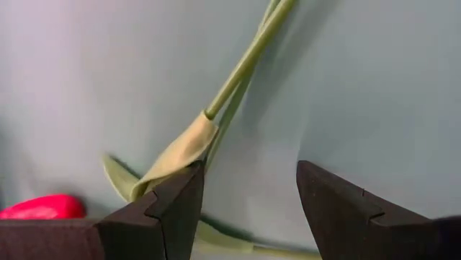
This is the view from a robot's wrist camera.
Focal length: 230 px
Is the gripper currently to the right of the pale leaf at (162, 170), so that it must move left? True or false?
true

